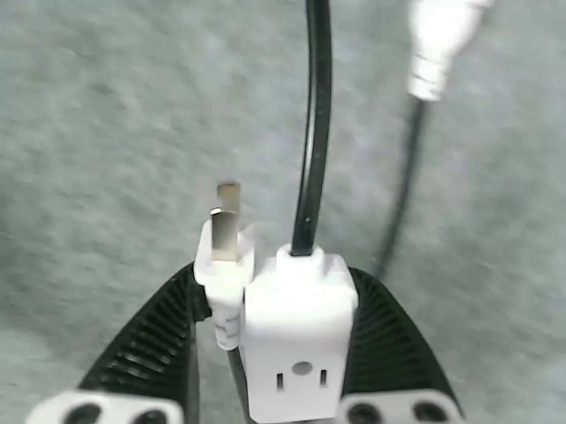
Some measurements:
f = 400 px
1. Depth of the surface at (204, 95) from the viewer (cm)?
Approximately 16.7 centimetres.
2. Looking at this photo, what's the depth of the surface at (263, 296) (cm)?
The surface at (263, 296) sits about 11.0 centimetres away.
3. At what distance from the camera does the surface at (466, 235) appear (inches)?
The surface at (466, 235) sits about 7.4 inches away.
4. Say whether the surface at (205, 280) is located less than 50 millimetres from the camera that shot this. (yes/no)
No
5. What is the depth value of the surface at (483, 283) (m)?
Its depth is about 0.200 metres.
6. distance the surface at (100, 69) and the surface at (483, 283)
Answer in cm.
I'd say 20.2 centimetres.
